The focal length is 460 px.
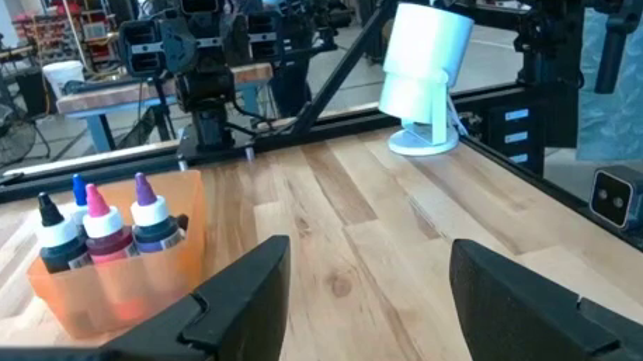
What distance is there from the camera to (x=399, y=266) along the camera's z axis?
15.87 inches

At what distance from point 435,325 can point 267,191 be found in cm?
32.4

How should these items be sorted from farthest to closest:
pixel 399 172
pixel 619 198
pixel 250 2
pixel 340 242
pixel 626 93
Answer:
pixel 626 93 → pixel 250 2 → pixel 399 172 → pixel 340 242 → pixel 619 198

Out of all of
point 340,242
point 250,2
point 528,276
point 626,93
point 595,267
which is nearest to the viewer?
point 528,276

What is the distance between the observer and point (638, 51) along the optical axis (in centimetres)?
244.8

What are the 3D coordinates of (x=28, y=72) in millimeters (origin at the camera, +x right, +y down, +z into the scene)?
(-2606, -963, 4115)

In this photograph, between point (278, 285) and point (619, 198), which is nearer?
point (278, 285)

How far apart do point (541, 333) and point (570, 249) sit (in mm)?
363

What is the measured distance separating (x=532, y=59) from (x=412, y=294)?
665mm

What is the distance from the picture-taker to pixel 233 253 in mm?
470

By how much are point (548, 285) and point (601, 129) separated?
322.2 cm

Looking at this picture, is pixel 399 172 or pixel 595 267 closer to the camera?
pixel 595 267

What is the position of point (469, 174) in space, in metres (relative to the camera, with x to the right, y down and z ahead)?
(0.181, -0.007, 0.549)

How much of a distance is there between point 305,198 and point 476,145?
254 millimetres

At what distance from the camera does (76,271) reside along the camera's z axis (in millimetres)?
354

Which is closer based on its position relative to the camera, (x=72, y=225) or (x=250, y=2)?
(x=72, y=225)

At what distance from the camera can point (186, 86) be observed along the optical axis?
2.265ft

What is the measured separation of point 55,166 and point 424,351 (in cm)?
74.0

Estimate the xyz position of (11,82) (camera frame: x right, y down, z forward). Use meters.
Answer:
(-2.732, -0.868, 4.082)

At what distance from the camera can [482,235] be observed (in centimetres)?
42.6

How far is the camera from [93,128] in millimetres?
1726

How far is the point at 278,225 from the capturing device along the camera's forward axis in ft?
1.67

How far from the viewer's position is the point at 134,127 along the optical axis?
2155mm
